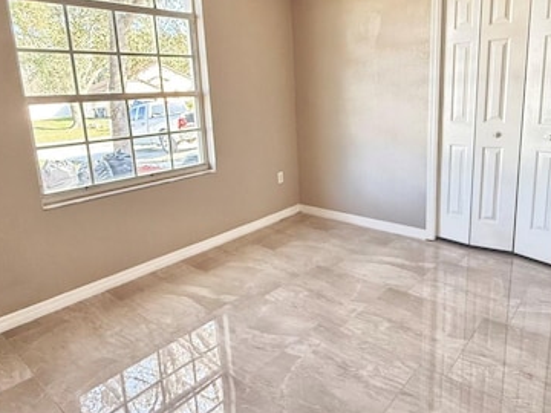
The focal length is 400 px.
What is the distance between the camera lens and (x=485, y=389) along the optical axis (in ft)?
5.95

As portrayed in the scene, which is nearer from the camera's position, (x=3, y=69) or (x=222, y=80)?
(x=3, y=69)

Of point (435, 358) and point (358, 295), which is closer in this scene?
point (435, 358)

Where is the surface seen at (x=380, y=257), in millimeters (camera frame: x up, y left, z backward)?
(-393, -844, -3174)

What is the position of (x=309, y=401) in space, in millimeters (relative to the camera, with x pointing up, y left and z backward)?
(-845, -159, -1831)

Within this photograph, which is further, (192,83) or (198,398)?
(192,83)

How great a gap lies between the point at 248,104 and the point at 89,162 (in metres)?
1.46

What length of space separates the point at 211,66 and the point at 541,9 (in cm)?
245

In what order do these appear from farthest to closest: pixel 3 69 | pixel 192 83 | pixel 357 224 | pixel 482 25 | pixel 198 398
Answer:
pixel 357 224 → pixel 192 83 → pixel 482 25 → pixel 3 69 → pixel 198 398

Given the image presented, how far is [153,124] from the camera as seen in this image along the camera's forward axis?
307 cm

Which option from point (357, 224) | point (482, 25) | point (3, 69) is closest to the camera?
point (3, 69)

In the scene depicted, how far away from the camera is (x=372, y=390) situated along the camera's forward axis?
1.86m

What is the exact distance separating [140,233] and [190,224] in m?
0.44

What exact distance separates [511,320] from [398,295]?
0.65 meters

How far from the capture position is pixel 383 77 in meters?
3.36

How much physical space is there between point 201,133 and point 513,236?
8.64 feet

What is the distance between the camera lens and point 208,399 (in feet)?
6.20

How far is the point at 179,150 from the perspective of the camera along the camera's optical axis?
10.8 feet

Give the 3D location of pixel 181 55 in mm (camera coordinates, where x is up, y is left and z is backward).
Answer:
(1218, 744, -3124)

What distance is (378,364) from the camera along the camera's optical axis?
2013mm

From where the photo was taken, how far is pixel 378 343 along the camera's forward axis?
7.12 feet

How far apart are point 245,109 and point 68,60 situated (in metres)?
1.48

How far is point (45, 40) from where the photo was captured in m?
2.47
